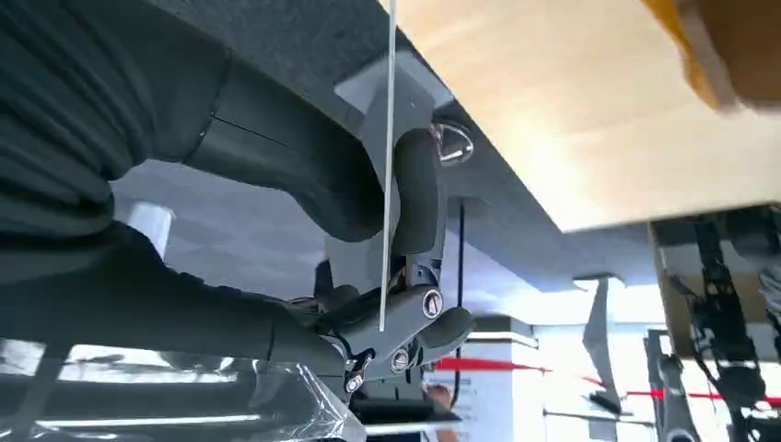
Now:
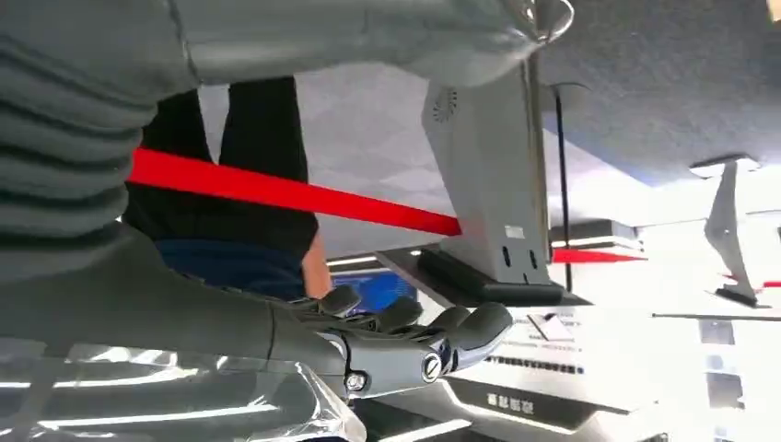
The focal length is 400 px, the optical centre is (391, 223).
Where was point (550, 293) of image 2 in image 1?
[420, 408]
